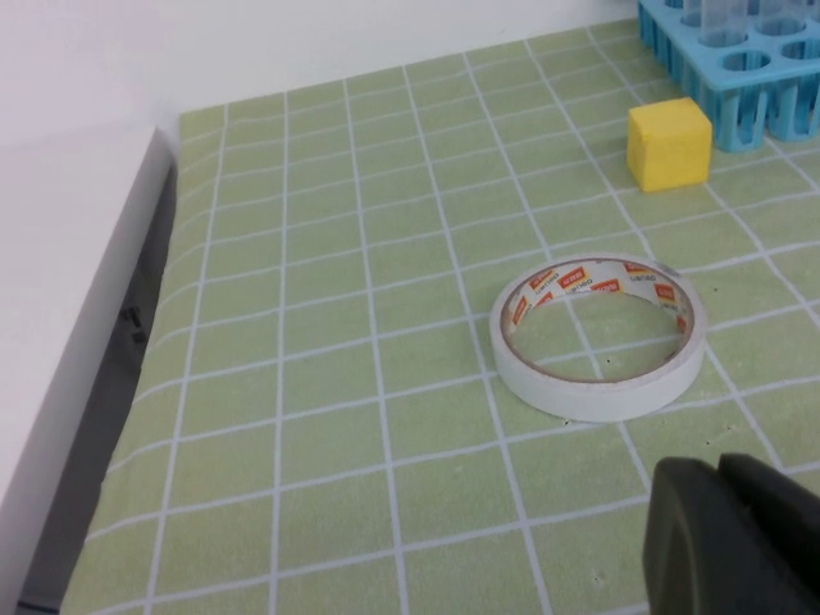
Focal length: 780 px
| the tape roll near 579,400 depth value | 0.332 m |
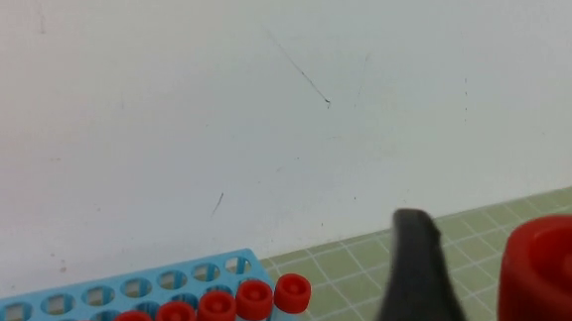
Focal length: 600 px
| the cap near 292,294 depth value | 0.481 m |
